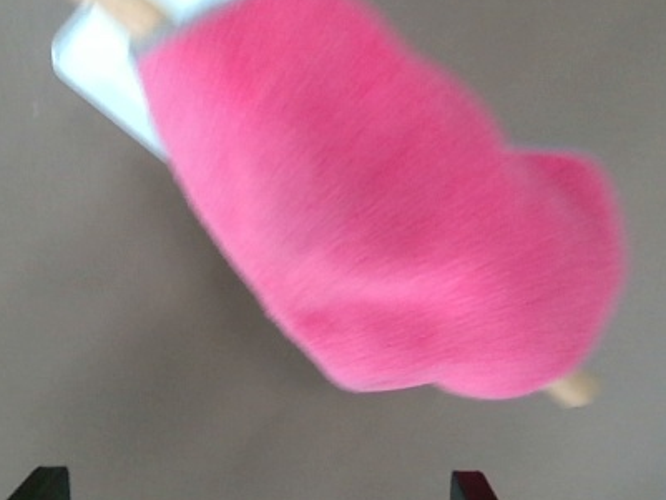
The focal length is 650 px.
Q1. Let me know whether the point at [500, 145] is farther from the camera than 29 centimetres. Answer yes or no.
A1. No

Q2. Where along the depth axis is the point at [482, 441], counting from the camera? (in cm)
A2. Estimated at 39.8 centimetres.

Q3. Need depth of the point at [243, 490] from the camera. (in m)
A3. Estimated at 0.365 metres.

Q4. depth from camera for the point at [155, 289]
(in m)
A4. The camera is 0.323 metres from the point at [155, 289].

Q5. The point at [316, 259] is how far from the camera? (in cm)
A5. Somewhere near 17.5 centimetres.

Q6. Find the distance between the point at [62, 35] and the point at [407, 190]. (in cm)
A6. The distance is about 19.7 centimetres.

